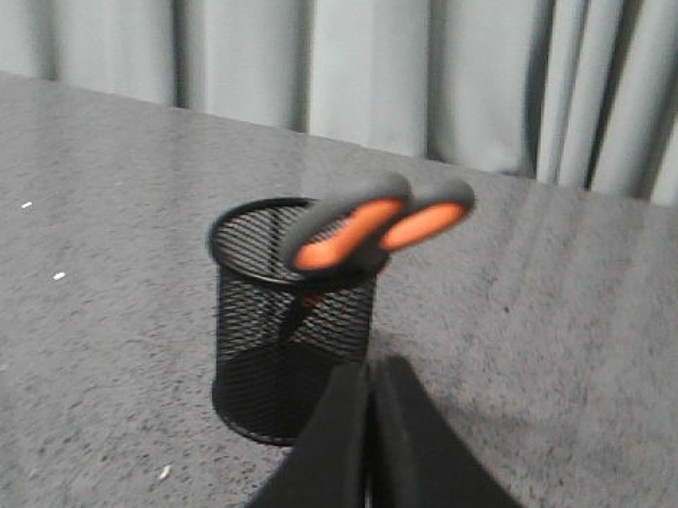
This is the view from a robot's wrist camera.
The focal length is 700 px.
point-to-point distance the scissors at 372,225–the spot at pixel 365,378 ... 17.2 cm
lens-to-spot at pixel 486,59 distance ... 70.3 cm
line length the bucket at 293,319 to the spot at pixel 486,59 ... 47.5 cm
the bucket at 293,319 depth (from camera) ... 32.2 cm
